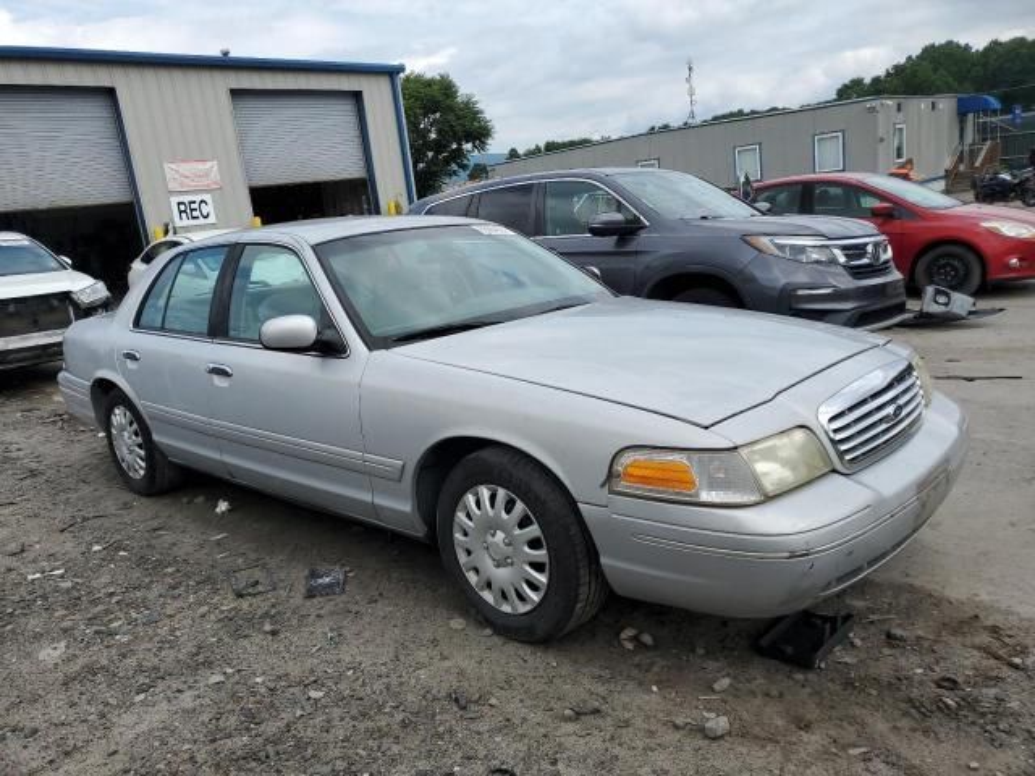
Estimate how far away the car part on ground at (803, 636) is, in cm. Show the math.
Opposite edges: (755, 637), (841, 641)
Actual size ≈ 29.3 cm
Apparent size = sqrt((841 - 755)^2 + (641 - 637)^2) = 86 px
Focal length ≈ 850 px
Depth = focal length * actual size / apparent size = 850 * 29.3 / 86 = 289.6 cm
